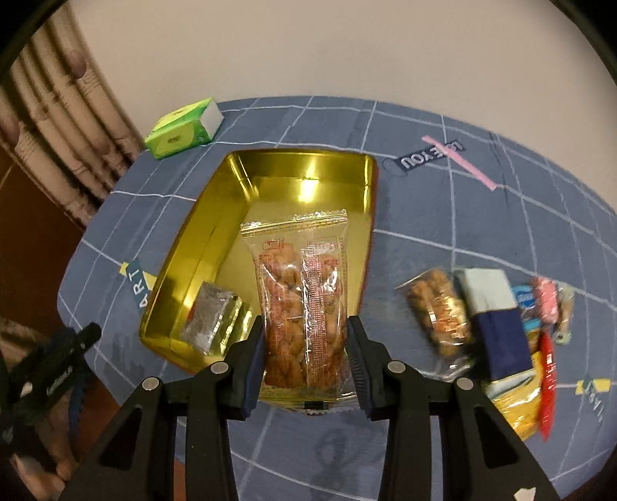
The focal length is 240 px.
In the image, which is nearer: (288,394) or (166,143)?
(288,394)

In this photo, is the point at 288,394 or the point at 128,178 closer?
the point at 288,394

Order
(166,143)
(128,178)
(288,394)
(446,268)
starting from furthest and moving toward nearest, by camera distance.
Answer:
(128,178), (166,143), (446,268), (288,394)

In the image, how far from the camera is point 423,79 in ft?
0.940

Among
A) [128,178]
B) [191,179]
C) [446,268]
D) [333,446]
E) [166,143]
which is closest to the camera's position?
[333,446]

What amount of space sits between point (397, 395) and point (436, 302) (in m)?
0.138

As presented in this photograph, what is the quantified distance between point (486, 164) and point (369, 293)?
28.2 centimetres

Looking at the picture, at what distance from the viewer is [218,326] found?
0.612ft

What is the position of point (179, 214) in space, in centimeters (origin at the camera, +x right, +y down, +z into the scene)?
(-17.7, -6.6, 29.1)

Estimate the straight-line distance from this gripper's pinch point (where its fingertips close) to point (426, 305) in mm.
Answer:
110

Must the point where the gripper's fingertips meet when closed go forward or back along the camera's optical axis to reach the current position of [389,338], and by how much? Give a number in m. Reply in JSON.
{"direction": "forward", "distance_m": 0.059}

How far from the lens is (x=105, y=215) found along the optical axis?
0.344m

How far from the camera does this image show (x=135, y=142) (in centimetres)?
65.9

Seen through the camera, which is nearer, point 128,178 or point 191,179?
point 191,179

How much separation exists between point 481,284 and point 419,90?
35.9cm

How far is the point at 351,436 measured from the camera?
0.505ft

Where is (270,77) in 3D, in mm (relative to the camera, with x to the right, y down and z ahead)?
(-76, -387, 381)

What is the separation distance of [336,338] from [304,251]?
45mm

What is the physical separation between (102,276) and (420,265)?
1.430 feet

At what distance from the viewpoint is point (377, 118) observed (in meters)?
0.331

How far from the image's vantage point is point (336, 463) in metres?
0.143

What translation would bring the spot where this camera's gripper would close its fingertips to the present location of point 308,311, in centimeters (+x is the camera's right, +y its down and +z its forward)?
(-0.1, -1.4, -2.2)

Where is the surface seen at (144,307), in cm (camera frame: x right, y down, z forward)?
(-19.6, 5.4, 23.5)

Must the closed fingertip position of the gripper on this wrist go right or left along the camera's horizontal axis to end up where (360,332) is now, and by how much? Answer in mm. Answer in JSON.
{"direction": "right", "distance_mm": 22}

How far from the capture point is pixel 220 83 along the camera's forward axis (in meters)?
0.417

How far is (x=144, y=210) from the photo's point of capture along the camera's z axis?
1.037 feet

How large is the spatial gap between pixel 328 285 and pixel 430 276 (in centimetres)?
12.8
